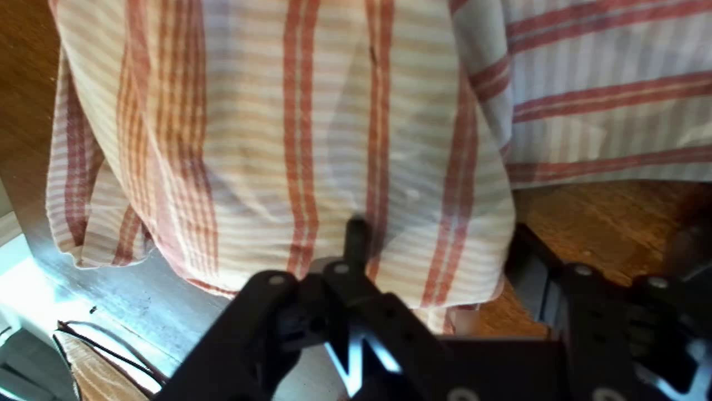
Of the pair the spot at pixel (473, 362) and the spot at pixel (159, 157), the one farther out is the spot at pixel (159, 157).
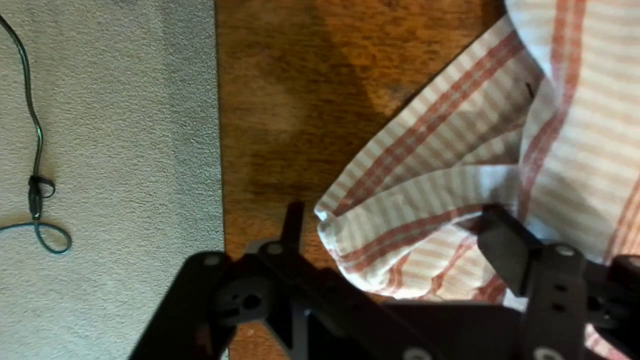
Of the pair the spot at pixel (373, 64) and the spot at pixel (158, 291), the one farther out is the spot at pixel (158, 291).
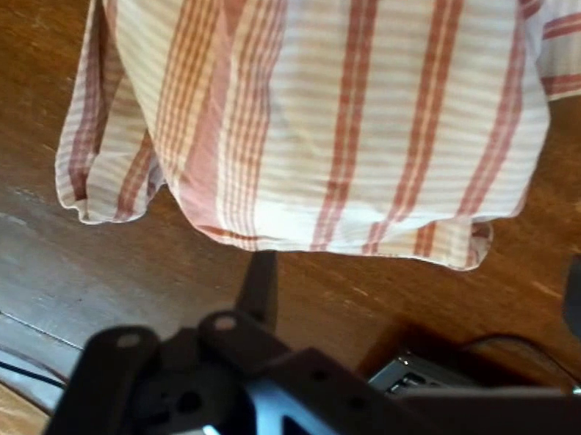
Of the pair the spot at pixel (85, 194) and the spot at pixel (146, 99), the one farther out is the spot at pixel (85, 194).
